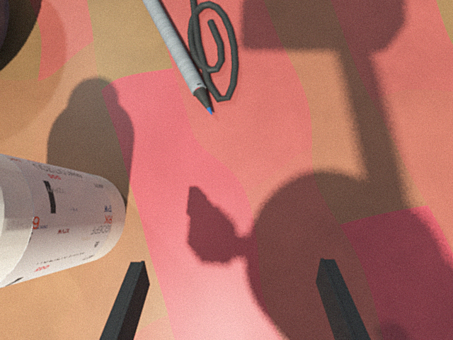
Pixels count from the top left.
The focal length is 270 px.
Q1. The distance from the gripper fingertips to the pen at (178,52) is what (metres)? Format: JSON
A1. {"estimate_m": 0.129}

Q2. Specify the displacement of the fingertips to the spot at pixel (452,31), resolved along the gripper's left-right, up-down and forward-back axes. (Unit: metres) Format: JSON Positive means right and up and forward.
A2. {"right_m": 0.126, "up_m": 0.077, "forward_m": 0.103}

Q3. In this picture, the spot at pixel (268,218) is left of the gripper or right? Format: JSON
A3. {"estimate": "right"}

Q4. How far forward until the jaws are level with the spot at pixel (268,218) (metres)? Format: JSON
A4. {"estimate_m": 0.049}

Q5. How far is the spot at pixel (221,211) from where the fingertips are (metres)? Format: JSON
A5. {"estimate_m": 0.055}

